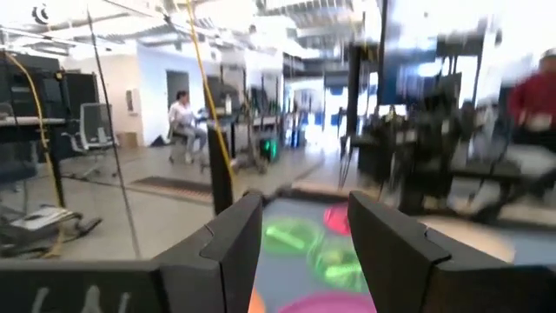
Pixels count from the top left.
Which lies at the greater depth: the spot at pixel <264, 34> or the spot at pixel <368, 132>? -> the spot at pixel <264, 34>
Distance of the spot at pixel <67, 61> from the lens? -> 15.3 feet
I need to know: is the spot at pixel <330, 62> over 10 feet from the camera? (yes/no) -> yes
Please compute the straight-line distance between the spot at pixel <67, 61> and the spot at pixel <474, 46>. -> 20.7 feet
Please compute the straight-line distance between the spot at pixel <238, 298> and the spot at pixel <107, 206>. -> 11.5 feet
